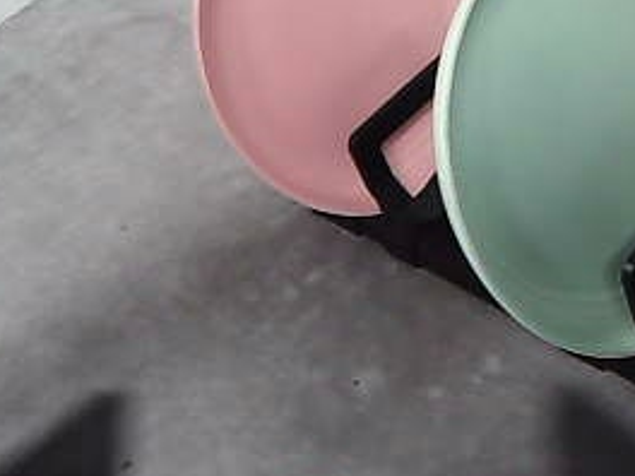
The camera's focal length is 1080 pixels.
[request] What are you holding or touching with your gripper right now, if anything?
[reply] I'm not holding or touching anything that I can see.
[request] Depth to the spot at [275, 441], please. Report lengths in cm. Say it as you would aloud.
[reply] Fifty-two centimetres.
[request] Estimate the distance between the camera and the spot at [203, 188]. Report lengths in cm. Say it as you would aloud.
[reply] Sixty-eight centimetres.
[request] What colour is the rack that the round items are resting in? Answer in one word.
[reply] Black
[request] From this vantage point, how far off is the pink plate at [342, 10]? Report lengths in cm. Say it as you would aloud.
[reply] Fifty-eight centimetres.
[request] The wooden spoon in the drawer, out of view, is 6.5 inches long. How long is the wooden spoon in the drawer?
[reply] The wooden spoon in the drawer is 6.5 inches long.
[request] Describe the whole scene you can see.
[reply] Two round, plate-like items, one pink and one pale green, sit side by side in a black rack at the upper right. They are on a mottled grey surface. The dark, blurry tips of my gripper show at the bottom corners.
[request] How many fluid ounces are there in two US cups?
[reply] There are 16 US fluid ounces in two US cups.
